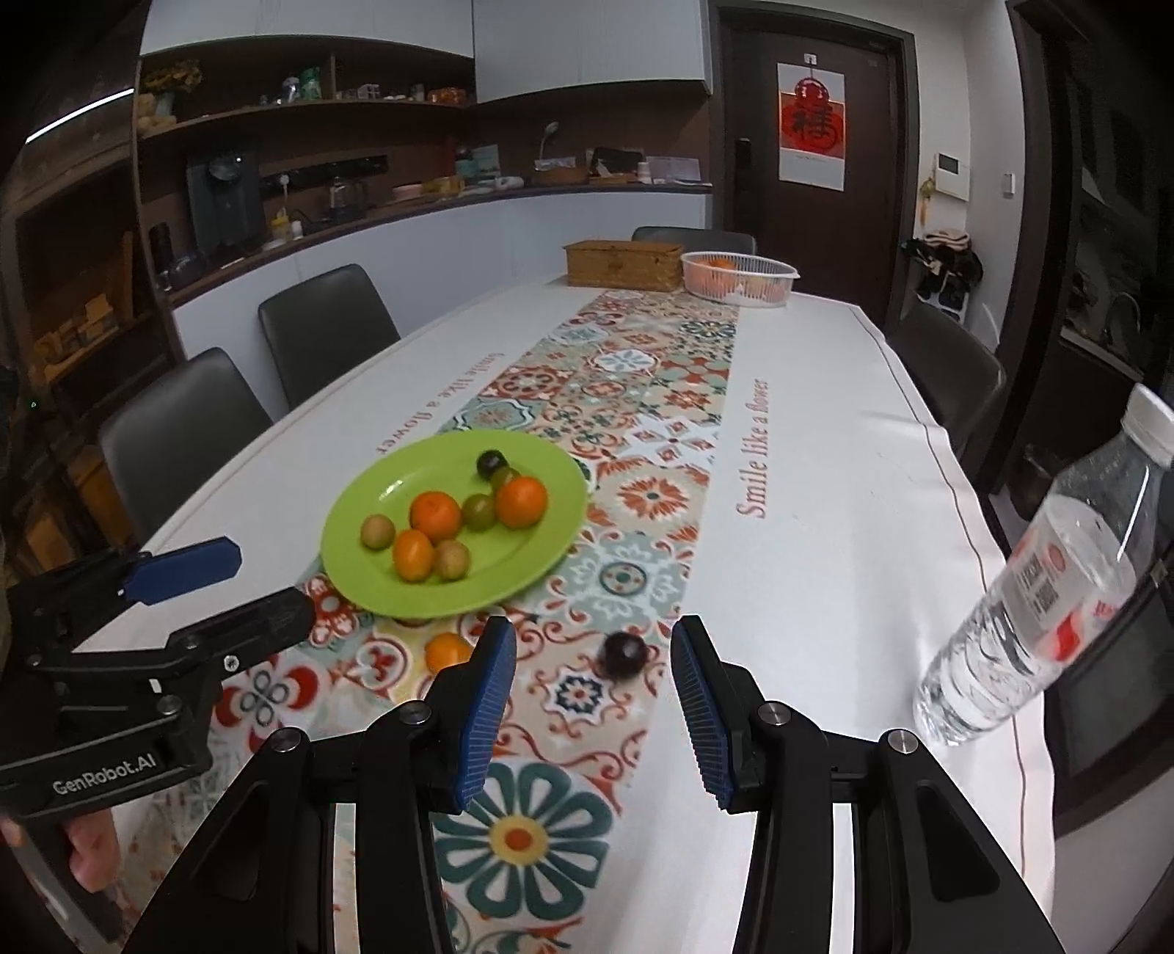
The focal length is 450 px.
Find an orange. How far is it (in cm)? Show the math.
Pixel: (434, 511)
Edge pixels: (435, 491), (435, 543)
Apparent size = 543 - 491 = 52 px
Actual size ≈ 3.9 cm
Distance = focal length × actual size / apparent size = 450 × 3.9 / 52 = 33.8 cm
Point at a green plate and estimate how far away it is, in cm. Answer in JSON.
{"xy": [507, 558], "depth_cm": 31.6}
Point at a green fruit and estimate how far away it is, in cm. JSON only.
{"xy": [478, 511], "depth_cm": 33.2}
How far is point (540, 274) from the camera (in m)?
1.103
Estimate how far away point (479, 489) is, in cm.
38.2
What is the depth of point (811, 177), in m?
1.574
